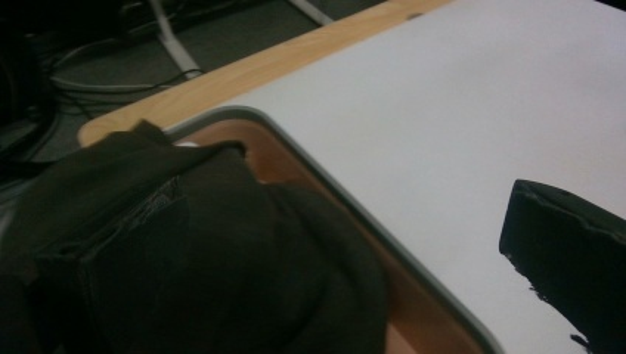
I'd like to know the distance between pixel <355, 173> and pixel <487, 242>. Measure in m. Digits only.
0.14
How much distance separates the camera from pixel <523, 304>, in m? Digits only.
0.25
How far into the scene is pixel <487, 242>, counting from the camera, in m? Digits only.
0.29
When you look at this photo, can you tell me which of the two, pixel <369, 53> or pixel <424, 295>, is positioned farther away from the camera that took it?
pixel <369, 53>
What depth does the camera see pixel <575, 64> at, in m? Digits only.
0.44
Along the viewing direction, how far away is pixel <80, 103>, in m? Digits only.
1.33
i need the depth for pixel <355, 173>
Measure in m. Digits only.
0.33
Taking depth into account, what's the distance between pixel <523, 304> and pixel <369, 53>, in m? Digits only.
0.36
